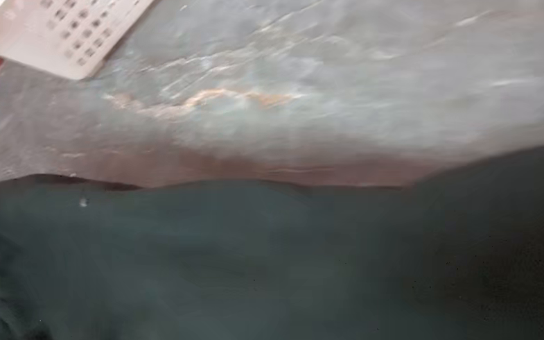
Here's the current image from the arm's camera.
the surface at (193,227) depth from viewpoint ... 20.6 cm
the surface at (8,336) ↔ the surface at (296,168) distance ... 17.4 cm
farther of the surface at (296,168) and the surface at (141,77) ... the surface at (141,77)
the surface at (141,77) → the surface at (484,22) length ... 23.6 cm
viewer distance to the surface at (484,22) ... 22.9 cm
the surface at (193,227) to the surface at (337,98) dist ... 10.3 cm
